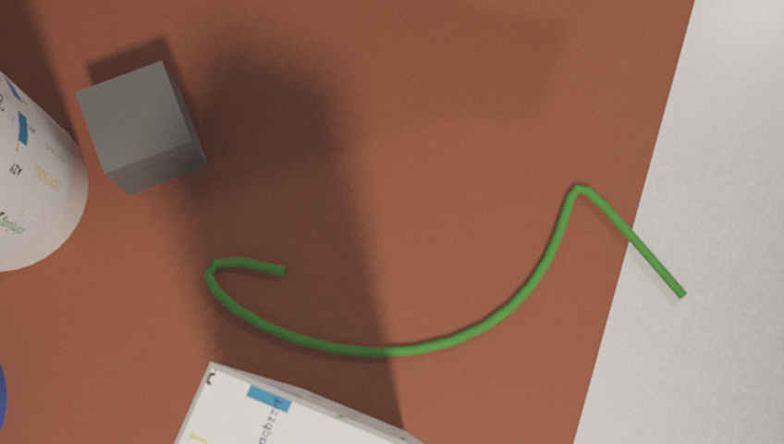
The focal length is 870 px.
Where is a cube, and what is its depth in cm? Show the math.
Location: (141, 129)
Endpoints: (121, 76), (161, 183)
Span in the image = √((161 - 121)² + (183 - 76)²) = 114 px
Real span ≈ 4.2 cm
Distance = focal length · real span / span in the image = 870 · 4.2 / 114 = 32.1 cm
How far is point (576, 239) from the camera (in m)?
0.323
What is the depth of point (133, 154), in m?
0.293
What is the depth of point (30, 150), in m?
0.268
